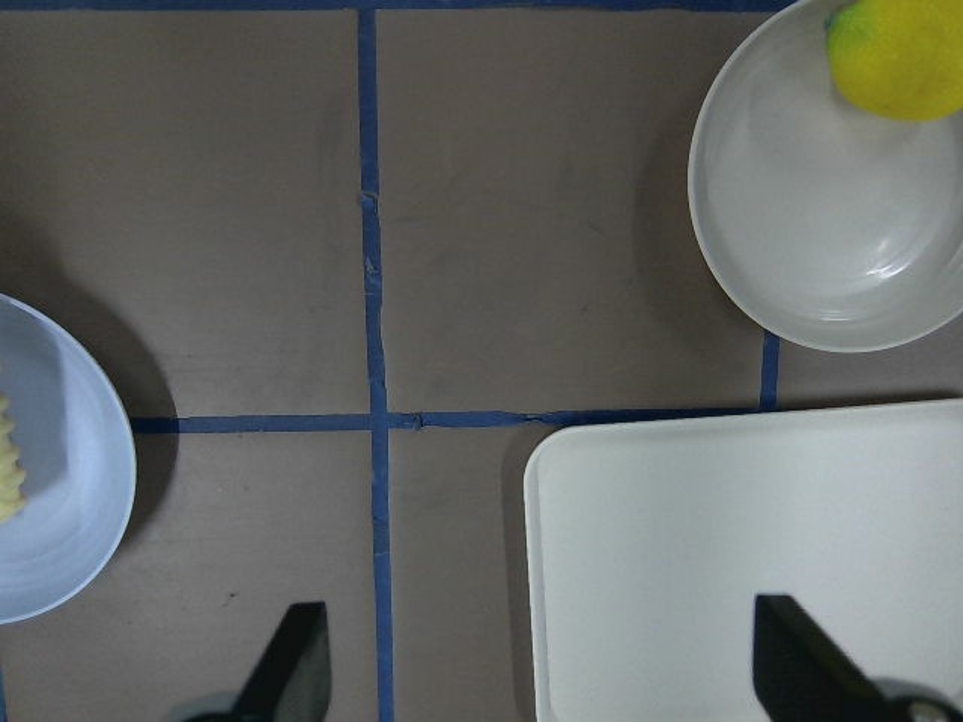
sideways offset the bowl at [71, 435] vs gripper Answer: Lining my fingers up with the bowl at [71, 435] takes a sideways move of 0.257 m left.
How much should the claw move across and up or down to aim at the lemon at [894, 51]? Answer: In its own frame, the gripper should go toward the lemon at [894, 51] by 0.191 m right and 0.190 m up.
Determine if the end effector, advanced 0.4 m along its pointing direction, would still be short of the lemon at [894, 51]. Yes or no? Answer: No
Work out how far the bowl at [71, 435] is from the camera's viewpoint. Answer: The camera sees the bowl at [71, 435] at a depth of 0.413 m.
